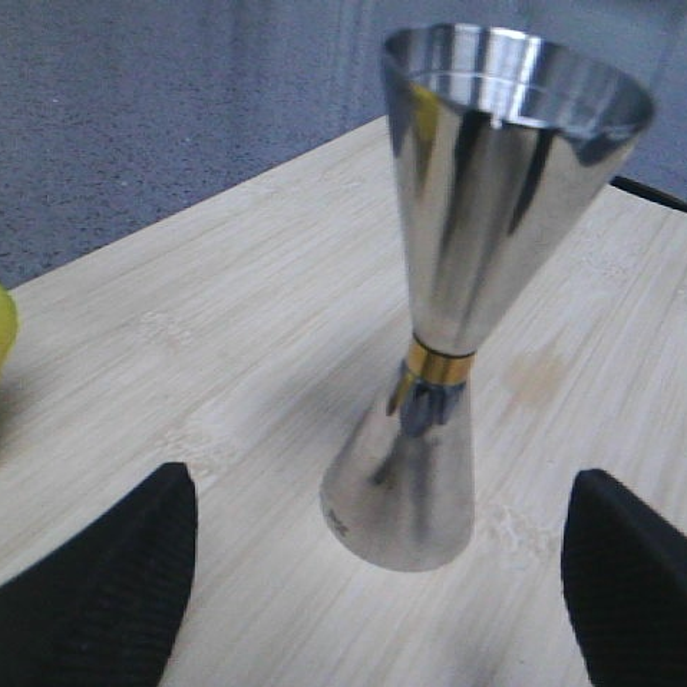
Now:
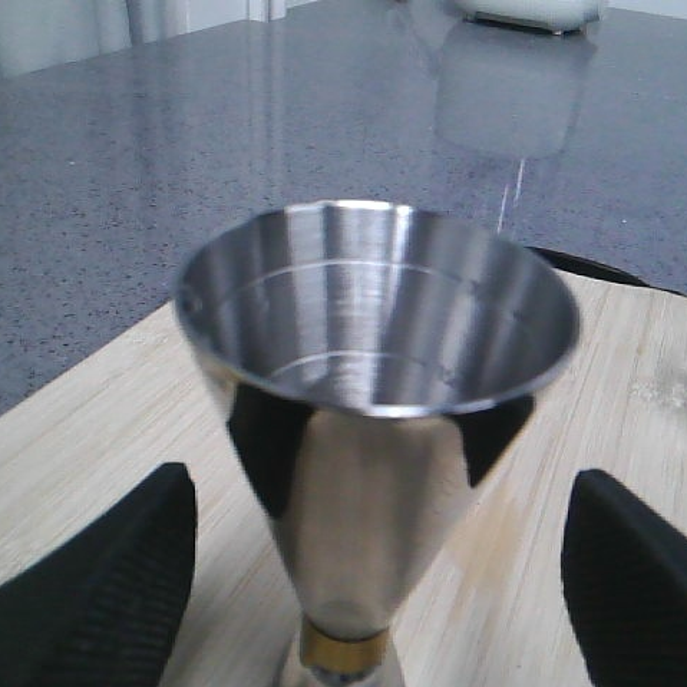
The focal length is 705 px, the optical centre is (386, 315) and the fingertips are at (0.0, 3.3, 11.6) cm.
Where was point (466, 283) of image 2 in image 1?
[570, 100]
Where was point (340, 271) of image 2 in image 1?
[481, 84]
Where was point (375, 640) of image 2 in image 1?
[460, 361]
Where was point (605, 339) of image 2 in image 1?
[660, 253]
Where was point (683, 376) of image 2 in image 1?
out of view
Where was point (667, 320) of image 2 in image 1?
out of view
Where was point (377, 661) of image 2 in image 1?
[459, 383]
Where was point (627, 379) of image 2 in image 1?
[674, 285]
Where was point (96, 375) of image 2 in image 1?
[219, 211]
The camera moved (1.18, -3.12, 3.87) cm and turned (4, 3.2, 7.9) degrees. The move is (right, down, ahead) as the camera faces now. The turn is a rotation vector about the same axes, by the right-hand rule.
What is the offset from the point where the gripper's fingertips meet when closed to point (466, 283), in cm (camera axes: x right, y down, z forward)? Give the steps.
Match in image 1: (570, 100)
Lens distortion: small
With the camera's turn undone = (570, 100) rotated by (-4, -3.2, -7.9) degrees = (499, 135)
Parallax in y = 135 - 283 = -148 px
Pixels from centre = 135 - 315 = -180 px
Depth = (focal length * move down - pixels from centre * move ahead) / parallax = (705 * (-3.12) - (-180) * 3.87) / (-148) = (-2199.6 - (-696.6)) / (-148) = -1503 / (-148) = 10.2 cm
Right of the camera = (x - centre x) * depth / focal length = (466 - 386) * 10.2 / 705 = 1.2 cm
Down from the camera = (y - centre y) * depth / focal length = (283 - 315) * 10.2 / 705 = -0.5 cm
Offset = (right, down, depth) - fingertips = (1.2, -0.5, 10.2) - (0.0, 3.3, 11.6) = (1.2, -3.8, -1.4) cm
Between the fingers? no
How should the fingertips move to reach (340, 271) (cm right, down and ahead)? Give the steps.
Match in image 1: (481, 84)
Lens distortion: small
With the camera's turn undone = (481, 84) rotated by (-4, -3.2, -7.9) degrees = (411, 130)
Parallax in y = 130 - 271 = -141 px
Pixels from centre = 130 - 315 = -185 px
Depth = (focal length * move down - pixels from centre * move ahead) / parallax = (705 * (-3.12) - (-185) * 3.87) / (-141) = (-2199.6 - (-715.95)) / (-141) = -1483.65 / (-141) = 10.5 cm
Right of the camera = (x - centre x) * depth / focal length = (340 - 386) * 10.5 / 705 = -0.7 cm
Down from the camera = (y - centre y) * depth / focal length = (271 - 315) * 10.5 / 705 = -0.7 cm
Offset = (right, down, depth) - fingertips = (-0.7, -0.7, 10.5) - (0.0, 3.3, 11.6) = (-0.7, -4.0, -1.1) cm
Between the fingers? no
